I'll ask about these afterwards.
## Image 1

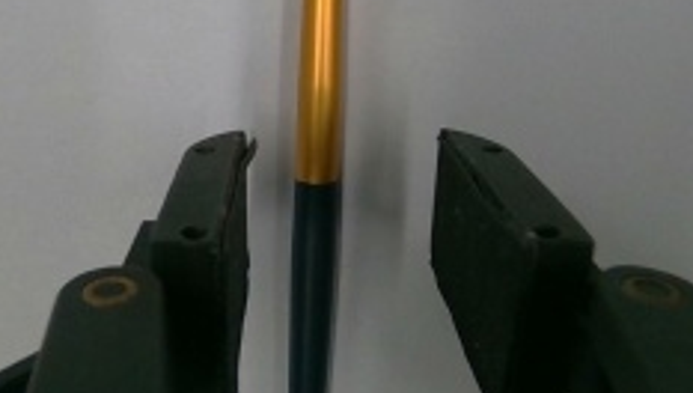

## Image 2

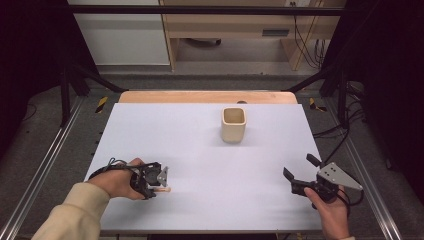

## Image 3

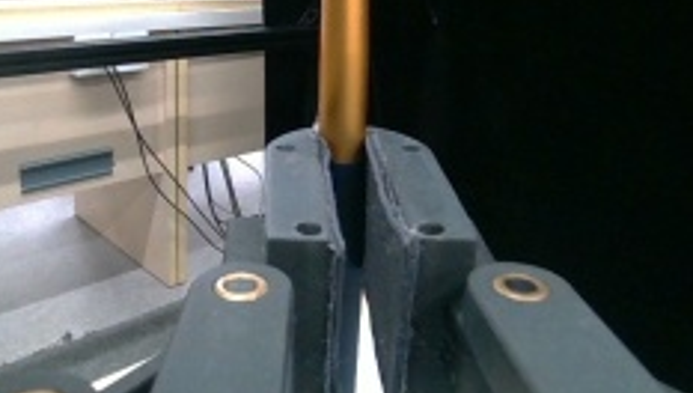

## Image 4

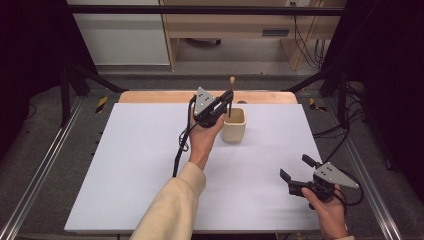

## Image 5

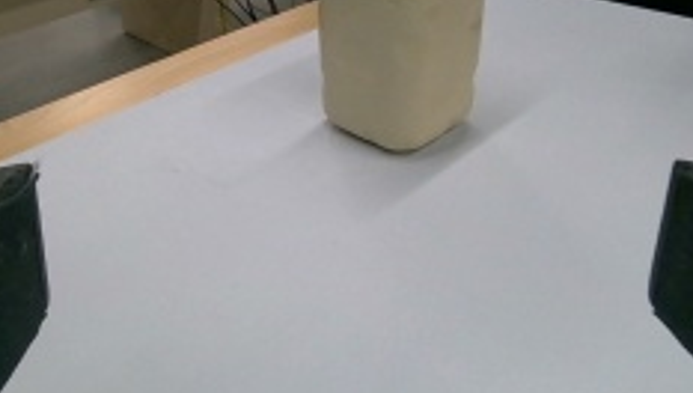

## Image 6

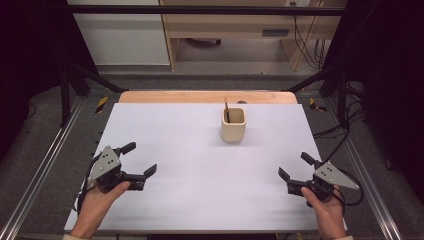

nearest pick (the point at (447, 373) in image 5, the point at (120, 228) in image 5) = the point at (447, 373) in image 5
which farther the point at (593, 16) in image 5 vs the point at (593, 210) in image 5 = the point at (593, 16) in image 5
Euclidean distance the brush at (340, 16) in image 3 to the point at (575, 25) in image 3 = 1163 millimetres
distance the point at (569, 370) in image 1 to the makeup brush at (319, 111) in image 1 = 57 millimetres
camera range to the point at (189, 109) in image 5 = 463 millimetres
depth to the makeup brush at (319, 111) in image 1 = 113 millimetres
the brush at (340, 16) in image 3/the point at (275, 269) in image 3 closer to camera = the point at (275, 269) in image 3
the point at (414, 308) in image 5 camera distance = 307 millimetres
